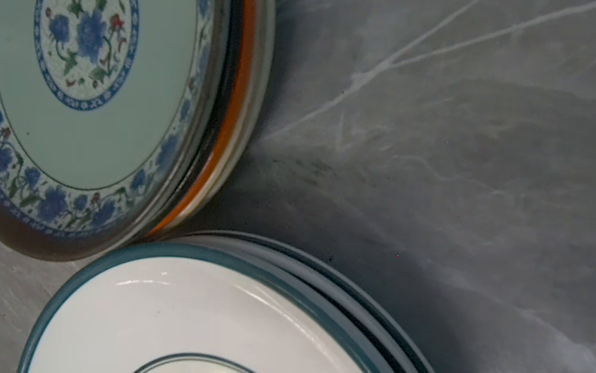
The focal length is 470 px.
Query: Please report the distance between the lens and the surface at (379, 204).
A) 30 cm B) 57 cm C) 16 cm
Result: C) 16 cm
Query: Given 10 cm, is the surface at (181, 347) nearer the camera than that?
A) No B) Yes
Result: A) No
Query: Need depth of the surface at (229, 366) from the camera.
A) 7 cm B) 15 cm
Result: B) 15 cm
